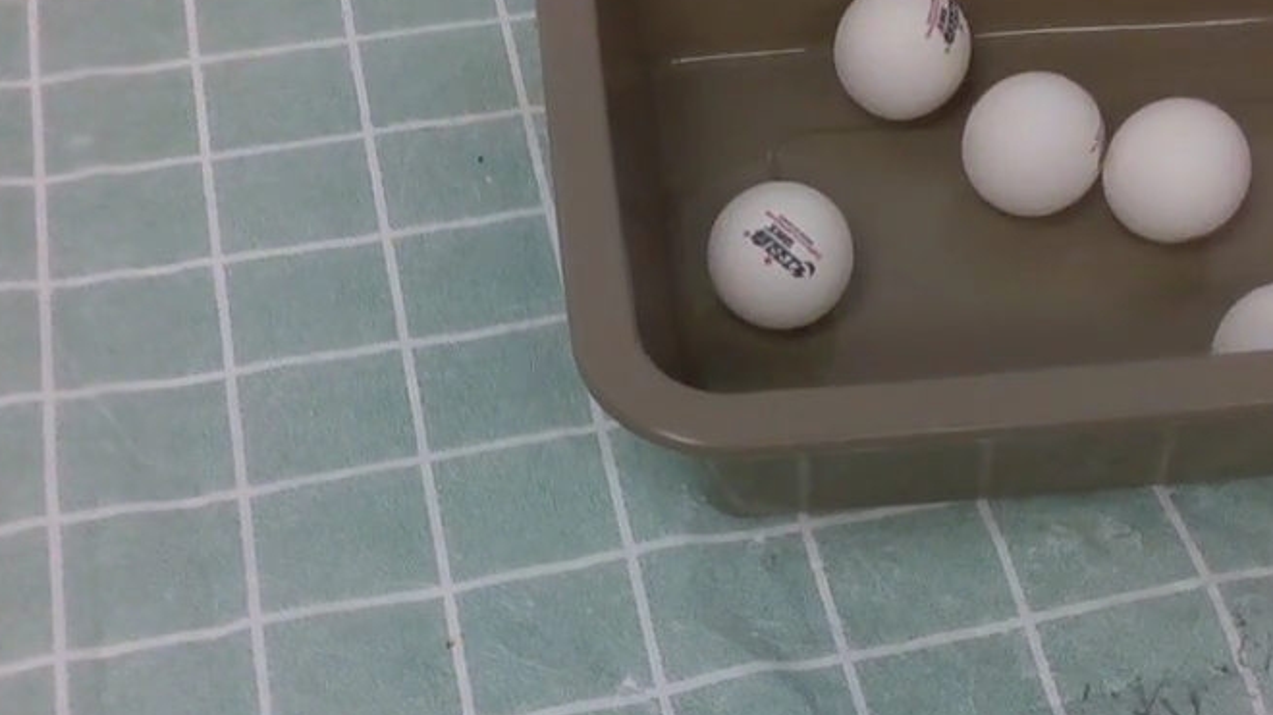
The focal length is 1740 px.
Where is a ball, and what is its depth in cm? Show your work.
Pixel: (1181, 158)
Endpoints: (1123, 224), (1229, 117)
Size in the image = √((1229 - 1123)² + (224 - 117)²) = 151 px
True size ≈ 4.0 cm
Depth = focal length · true size / size in the image = 1740 · 4.0 / 151 = 46.1 cm
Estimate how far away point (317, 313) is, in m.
0.48
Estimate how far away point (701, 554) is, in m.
0.45
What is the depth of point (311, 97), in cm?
52.6
